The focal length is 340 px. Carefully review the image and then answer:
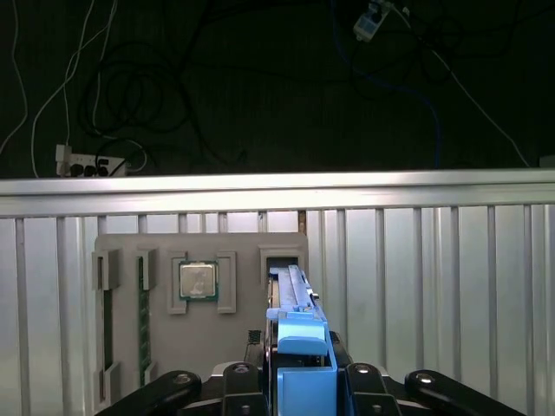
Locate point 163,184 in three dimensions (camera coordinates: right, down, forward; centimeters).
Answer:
(-11.3, -2.8, 34.0)

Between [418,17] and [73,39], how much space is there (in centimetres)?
118.7

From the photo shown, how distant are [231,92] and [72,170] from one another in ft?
1.948

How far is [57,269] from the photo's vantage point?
13.25 inches

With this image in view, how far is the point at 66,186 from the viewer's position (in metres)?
0.336

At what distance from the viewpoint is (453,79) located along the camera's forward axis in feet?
3.949

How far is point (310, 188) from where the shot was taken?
1.142 ft

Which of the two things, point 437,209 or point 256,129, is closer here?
point 437,209

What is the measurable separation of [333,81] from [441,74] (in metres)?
0.389

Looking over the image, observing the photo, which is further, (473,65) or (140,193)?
(473,65)

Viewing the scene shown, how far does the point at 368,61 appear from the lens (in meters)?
1.188

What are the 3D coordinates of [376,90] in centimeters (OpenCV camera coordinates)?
(34.6, -42.7, 119.3)

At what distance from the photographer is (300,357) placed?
0.121m

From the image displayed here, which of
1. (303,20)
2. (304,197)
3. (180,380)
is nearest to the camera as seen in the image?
(180,380)

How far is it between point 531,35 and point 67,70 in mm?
1624

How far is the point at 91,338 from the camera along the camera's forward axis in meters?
0.340

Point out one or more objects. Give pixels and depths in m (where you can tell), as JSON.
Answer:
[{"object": "processor chip", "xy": [198, 279], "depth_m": 0.322}, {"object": "disk", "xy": [290, 281]}, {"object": "power strip", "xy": [88, 165], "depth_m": 1.137}]

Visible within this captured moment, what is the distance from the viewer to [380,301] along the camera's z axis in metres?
0.353
